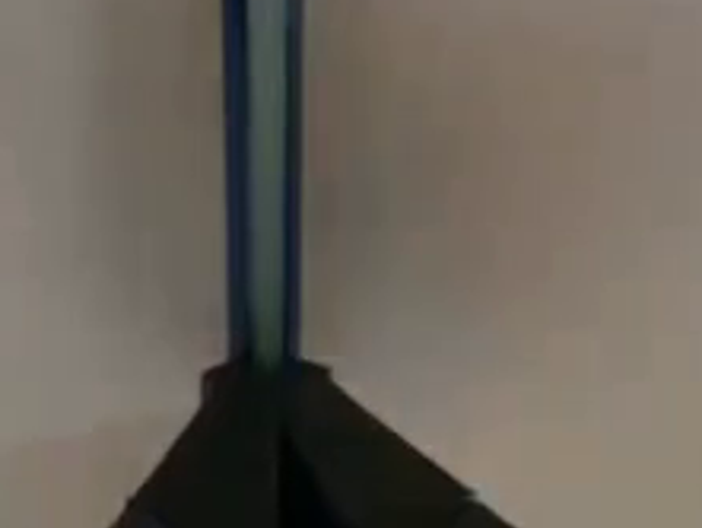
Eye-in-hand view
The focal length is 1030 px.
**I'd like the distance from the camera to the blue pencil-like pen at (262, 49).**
About 0.10 meters

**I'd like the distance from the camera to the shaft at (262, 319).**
About 0.10 meters

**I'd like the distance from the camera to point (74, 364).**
About 0.11 meters

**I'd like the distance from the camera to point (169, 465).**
About 0.08 meters

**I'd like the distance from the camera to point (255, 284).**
About 0.10 meters

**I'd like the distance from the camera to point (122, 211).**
About 0.11 meters

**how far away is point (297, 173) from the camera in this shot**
About 0.10 meters

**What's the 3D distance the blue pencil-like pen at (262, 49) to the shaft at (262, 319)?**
About 0.03 meters

